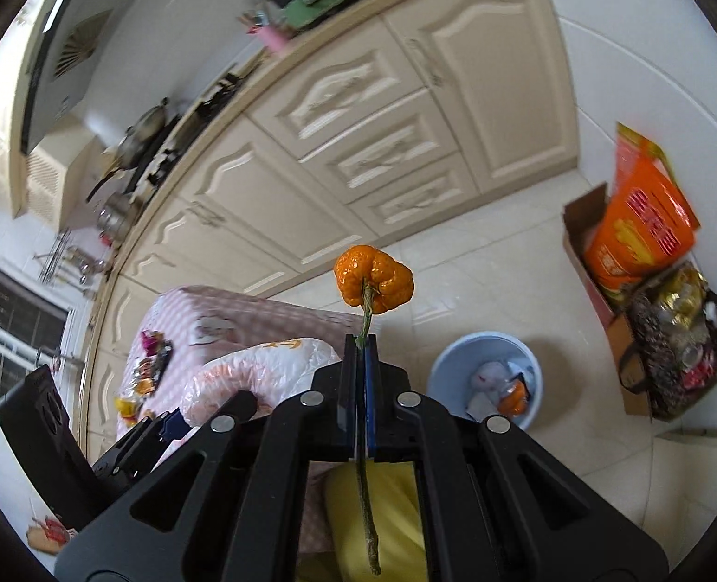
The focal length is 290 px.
Does the camera see the surface at <588, 325> from a shorter distance than the surface at <430, 427>? Return a boolean. Answer: false
Does the camera see the surface at <412, 310> from a shorter distance than the surface at <501, 386>? Return a boolean. Answer: false
Does the camera see the surface at <325, 401> from a shorter distance than the surface at <429, 207>? Return a boolean. Answer: true
